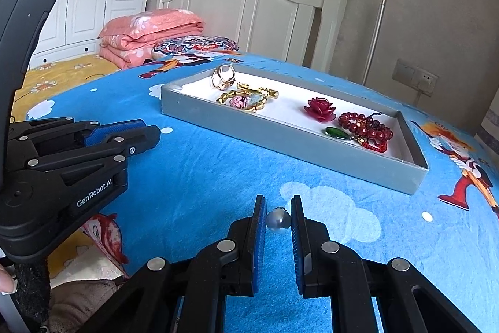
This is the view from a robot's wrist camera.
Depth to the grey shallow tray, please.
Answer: ~0.21 m.
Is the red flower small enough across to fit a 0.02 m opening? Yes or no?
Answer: No.
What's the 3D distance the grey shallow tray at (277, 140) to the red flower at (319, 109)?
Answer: ~0.10 m.
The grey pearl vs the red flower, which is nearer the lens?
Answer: The grey pearl.
